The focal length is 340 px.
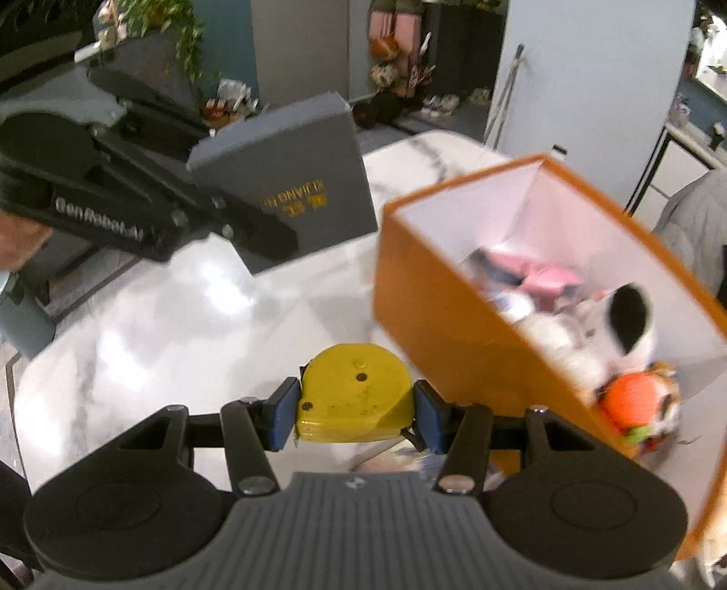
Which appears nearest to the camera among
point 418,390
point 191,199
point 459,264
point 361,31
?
point 191,199

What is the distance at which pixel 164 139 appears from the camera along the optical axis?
13.3 centimetres

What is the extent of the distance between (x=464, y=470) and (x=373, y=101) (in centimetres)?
260.5

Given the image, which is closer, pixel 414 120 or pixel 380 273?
pixel 380 273

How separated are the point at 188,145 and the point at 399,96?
2751 millimetres

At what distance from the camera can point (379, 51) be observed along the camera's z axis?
6.567 feet

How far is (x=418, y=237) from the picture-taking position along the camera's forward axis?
0.603 ft

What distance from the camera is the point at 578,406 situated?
0.126 meters

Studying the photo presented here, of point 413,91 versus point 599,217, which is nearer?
point 599,217

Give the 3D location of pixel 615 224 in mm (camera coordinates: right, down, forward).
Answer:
(234, -75, 241)

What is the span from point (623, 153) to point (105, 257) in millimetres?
2640

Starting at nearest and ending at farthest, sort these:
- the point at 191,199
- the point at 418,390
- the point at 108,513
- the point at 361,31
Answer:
the point at 108,513 < the point at 191,199 < the point at 418,390 < the point at 361,31

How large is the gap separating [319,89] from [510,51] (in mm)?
1349

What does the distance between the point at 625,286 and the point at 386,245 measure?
0.586 ft

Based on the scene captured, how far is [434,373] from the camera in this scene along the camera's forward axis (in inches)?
9.18

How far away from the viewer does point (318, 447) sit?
0.223m

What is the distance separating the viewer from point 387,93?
7.400 feet

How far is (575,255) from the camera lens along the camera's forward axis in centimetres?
29.6

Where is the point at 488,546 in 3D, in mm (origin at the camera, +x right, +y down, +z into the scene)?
(19, 36, 39)

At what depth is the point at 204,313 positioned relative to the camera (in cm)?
29.2

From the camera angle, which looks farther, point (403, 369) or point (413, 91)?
point (413, 91)

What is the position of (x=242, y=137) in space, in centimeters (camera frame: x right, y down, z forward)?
(-4.3, -6.2, 10.9)

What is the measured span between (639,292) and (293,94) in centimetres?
234.6
